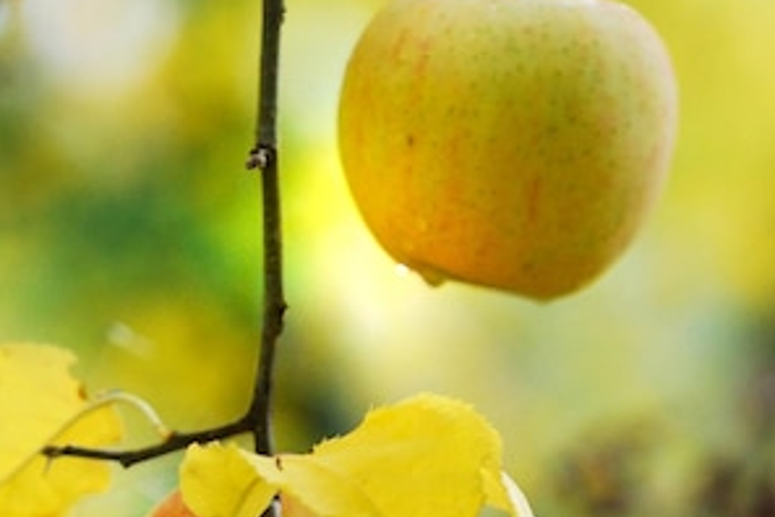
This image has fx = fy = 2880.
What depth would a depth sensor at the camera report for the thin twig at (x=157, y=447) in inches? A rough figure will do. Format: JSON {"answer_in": 22}
